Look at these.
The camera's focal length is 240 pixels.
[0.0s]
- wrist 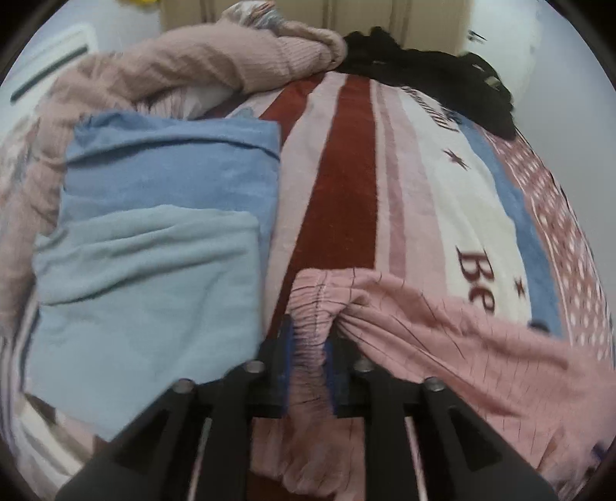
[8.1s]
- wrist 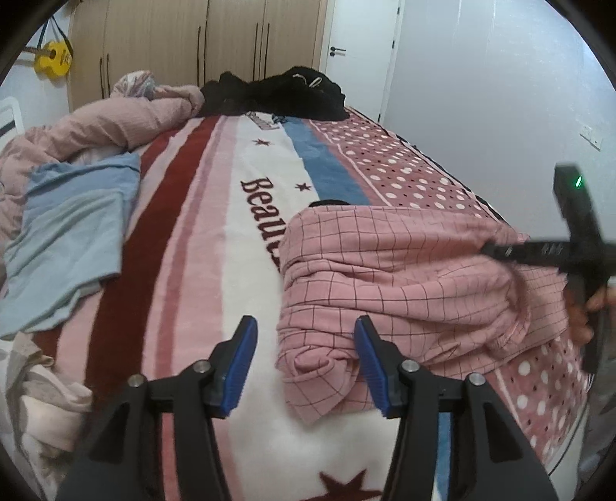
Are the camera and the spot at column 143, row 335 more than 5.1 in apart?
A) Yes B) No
A
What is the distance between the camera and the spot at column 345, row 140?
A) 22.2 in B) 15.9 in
A
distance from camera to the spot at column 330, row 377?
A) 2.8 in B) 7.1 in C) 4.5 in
C
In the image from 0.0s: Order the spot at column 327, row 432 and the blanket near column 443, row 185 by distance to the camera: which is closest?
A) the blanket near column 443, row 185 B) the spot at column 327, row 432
B
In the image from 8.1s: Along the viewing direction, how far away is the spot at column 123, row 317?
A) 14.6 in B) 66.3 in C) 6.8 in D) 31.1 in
C
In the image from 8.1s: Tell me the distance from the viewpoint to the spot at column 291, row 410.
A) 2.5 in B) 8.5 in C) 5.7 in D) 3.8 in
C
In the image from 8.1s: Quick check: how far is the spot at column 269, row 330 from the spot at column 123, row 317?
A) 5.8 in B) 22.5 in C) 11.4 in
A
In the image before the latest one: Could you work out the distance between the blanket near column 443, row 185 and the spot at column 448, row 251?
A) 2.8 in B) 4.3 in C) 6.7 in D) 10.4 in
B
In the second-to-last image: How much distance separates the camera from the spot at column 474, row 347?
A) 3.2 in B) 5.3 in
B
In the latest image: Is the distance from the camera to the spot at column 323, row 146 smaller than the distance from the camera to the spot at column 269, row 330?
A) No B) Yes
A
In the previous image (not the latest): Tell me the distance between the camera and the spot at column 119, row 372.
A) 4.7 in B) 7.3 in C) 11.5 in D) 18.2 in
A
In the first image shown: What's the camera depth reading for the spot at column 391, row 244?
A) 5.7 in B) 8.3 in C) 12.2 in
B
